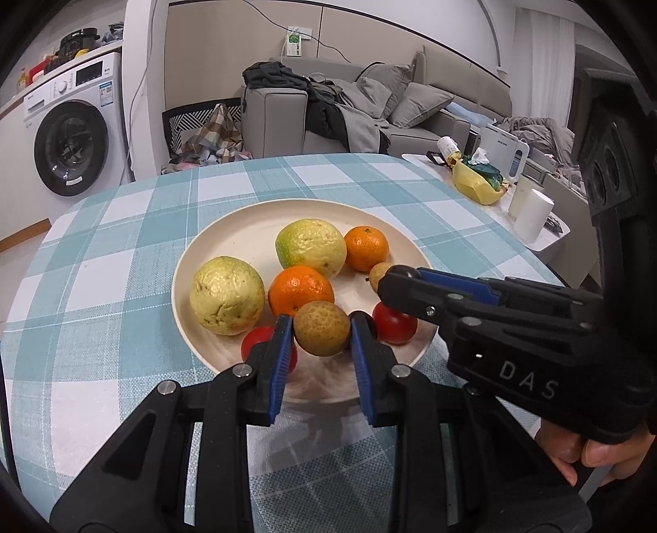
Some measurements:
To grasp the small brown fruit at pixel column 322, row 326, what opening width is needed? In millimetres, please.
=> I'd estimate 26 millimetres.
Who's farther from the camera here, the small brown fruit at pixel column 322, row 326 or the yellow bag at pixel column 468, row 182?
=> The yellow bag lies farther out.
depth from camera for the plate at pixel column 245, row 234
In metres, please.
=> It's 0.228 metres away.
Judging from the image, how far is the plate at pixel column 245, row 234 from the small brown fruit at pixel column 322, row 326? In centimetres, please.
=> Roughly 14.7 centimetres in a straight line.
